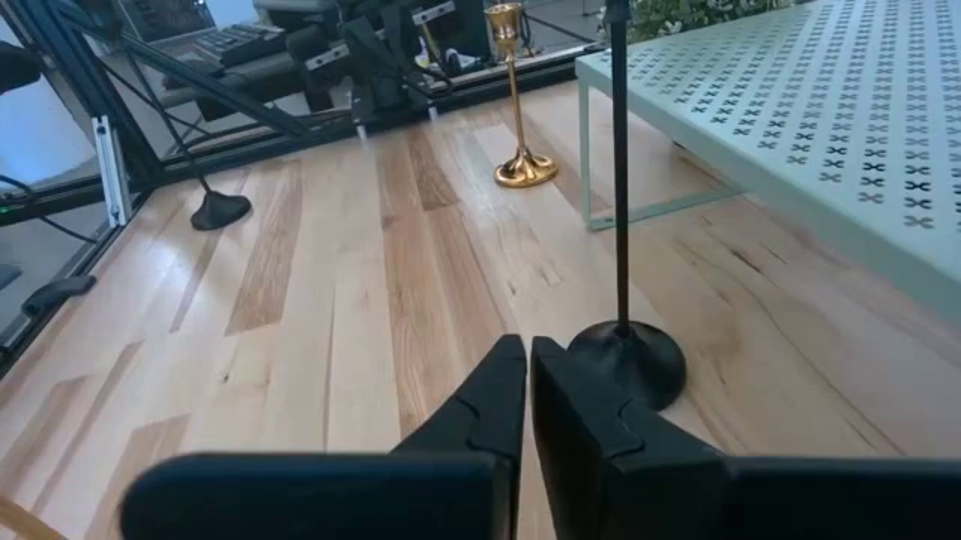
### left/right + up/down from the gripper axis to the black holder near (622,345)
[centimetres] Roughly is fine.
right: 7 and down: 7

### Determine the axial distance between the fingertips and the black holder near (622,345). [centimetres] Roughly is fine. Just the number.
14

